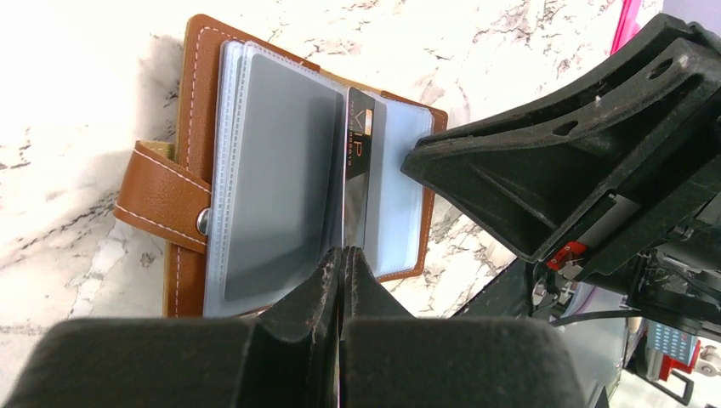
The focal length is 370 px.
Say whether the thin credit card at pixel column 361, row 104 is more than 0.6 inches off the line the gripper points along. Return JSON.
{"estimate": true}
In the image, is the brown card holder at pixel column 163, row 199 down or up with respect to the thin credit card at pixel column 361, row 104? Return JSON.
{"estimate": "down"}
Relative to the thin credit card at pixel column 361, row 104, tell me if the brown card holder at pixel column 163, row 199 is right or left in the image. Return JSON.
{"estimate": "left"}
